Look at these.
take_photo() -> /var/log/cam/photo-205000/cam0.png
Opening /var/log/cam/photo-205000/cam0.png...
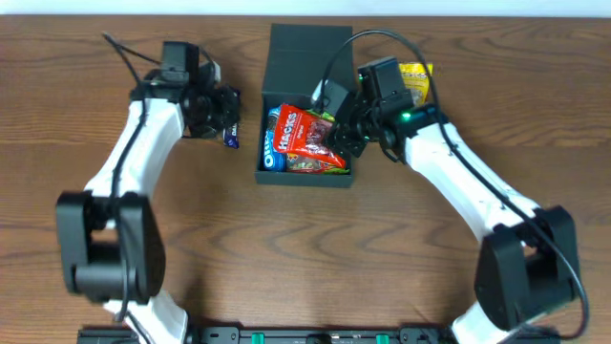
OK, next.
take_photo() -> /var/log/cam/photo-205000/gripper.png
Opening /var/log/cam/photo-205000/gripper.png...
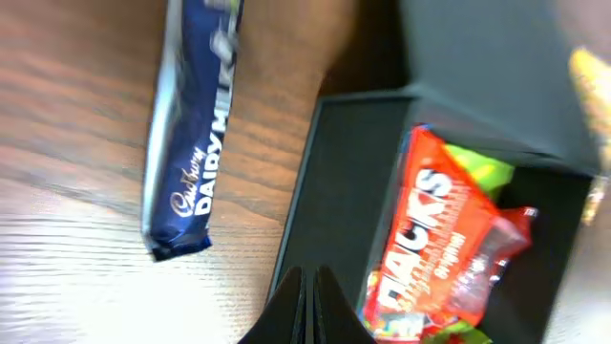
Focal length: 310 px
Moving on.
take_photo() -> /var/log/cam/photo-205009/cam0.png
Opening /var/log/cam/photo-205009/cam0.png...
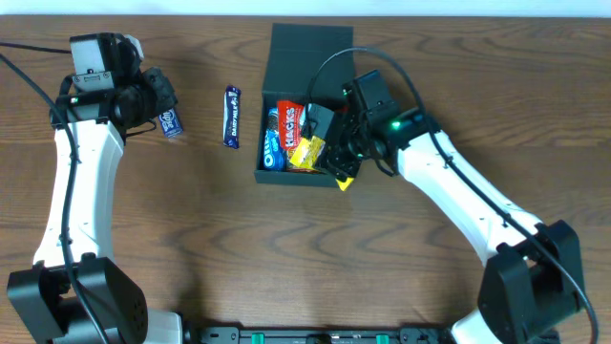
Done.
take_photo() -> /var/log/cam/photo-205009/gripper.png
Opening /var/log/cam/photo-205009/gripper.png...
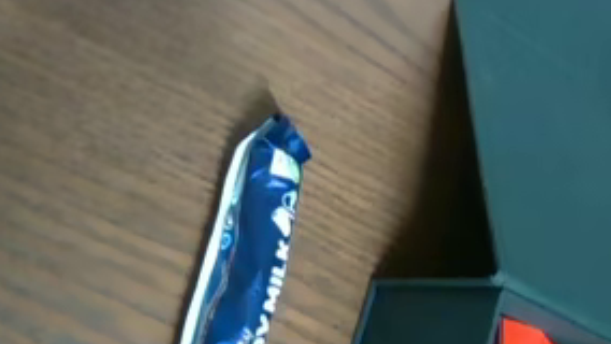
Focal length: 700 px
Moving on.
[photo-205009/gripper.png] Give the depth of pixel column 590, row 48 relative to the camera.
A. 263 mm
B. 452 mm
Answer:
B
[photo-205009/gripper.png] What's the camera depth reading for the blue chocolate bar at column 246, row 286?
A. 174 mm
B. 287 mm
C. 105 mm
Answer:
B
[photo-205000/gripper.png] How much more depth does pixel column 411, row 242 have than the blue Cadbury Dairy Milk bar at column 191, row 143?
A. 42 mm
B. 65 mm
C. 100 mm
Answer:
A
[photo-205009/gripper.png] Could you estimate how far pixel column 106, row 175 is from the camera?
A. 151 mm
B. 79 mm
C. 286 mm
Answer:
C
